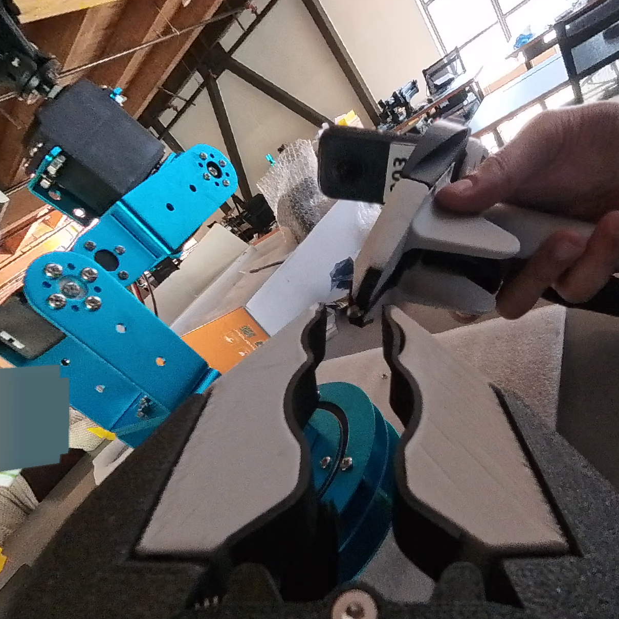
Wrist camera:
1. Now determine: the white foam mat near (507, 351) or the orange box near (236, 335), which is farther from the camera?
the orange box
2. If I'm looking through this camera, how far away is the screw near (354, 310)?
15.6 cm
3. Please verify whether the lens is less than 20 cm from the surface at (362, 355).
nope
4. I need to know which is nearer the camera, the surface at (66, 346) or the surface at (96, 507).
the surface at (96, 507)
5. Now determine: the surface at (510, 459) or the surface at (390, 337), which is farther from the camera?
the surface at (390, 337)
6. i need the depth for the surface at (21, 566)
55.9 cm
